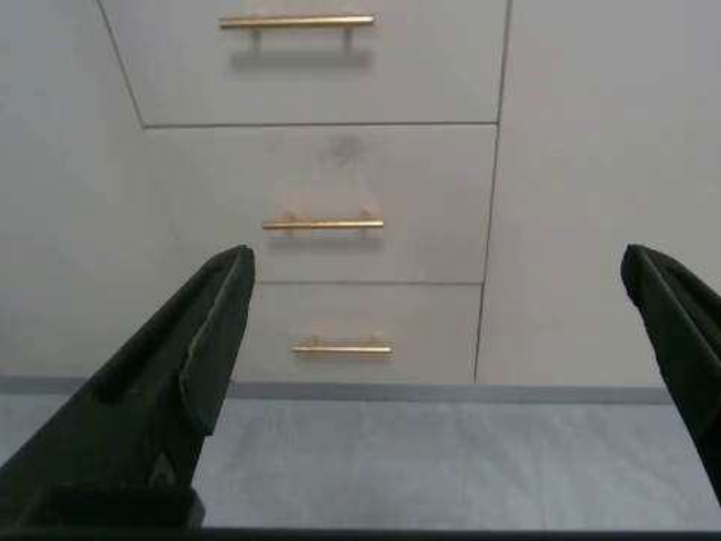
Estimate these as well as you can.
Tell me the distance between the camera and the point at (18, 29).
A) 52 centimeters
B) 11 centimeters
C) 24 centimeters
A
How much larger is the depth of the point at (337, 287) than that of the point at (627, 83)?
A) 11 centimeters
B) 34 centimeters
C) 19 centimeters
C
How far is the point at (586, 193) from where the picture was taken?
A) 109 centimeters
B) 55 centimeters
C) 28 centimeters
D) 14 centimeters
B
From where this photo was taken, how far away is the point at (494, 30)?
A) 69 centimeters
B) 47 centimeters
B
What's the z-distance of the point at (301, 417) from the camera?
A) 59 centimeters
B) 85 centimeters
B
Where along the depth axis is the point at (80, 142), counting from the camera?
A) 59 centimeters
B) 235 centimeters
C) 93 centimeters
D) 148 centimeters
A
